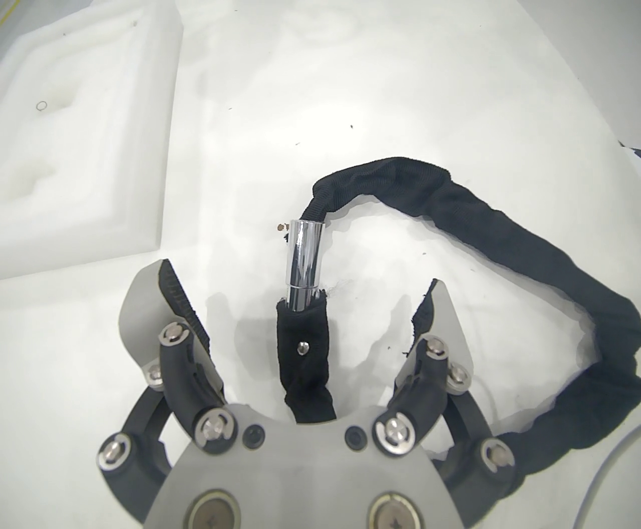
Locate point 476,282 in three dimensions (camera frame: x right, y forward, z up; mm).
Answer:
(108, 149, -9)

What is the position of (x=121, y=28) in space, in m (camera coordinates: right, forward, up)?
(-0.195, 0.223, 0.253)

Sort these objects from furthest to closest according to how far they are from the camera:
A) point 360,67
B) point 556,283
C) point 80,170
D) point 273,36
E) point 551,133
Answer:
1. point 273,36
2. point 360,67
3. point 551,133
4. point 80,170
5. point 556,283

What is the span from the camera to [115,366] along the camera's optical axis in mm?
151

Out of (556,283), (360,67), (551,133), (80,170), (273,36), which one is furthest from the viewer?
(273,36)

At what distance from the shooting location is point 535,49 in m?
0.211

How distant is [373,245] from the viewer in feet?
0.533

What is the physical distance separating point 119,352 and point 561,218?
0.318 m

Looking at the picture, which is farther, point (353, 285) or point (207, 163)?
point (207, 163)

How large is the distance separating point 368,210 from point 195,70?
0.784 feet

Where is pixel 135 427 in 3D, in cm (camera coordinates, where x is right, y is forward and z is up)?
(-5.3, 7.0, -4.9)

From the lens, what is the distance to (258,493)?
0.049 m

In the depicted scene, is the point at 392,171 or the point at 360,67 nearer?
the point at 392,171

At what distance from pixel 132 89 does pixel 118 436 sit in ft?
0.754

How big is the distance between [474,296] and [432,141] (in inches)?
4.90

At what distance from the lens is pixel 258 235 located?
0.172 m

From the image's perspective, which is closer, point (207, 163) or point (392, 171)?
point (392, 171)

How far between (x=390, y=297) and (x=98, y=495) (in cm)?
21.7

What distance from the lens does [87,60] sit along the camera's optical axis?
0.211 m

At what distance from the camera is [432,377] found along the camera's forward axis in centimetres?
7.4

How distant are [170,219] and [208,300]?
0.075m

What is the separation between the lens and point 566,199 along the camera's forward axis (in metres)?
0.161

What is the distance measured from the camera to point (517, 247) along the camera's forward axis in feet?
0.444
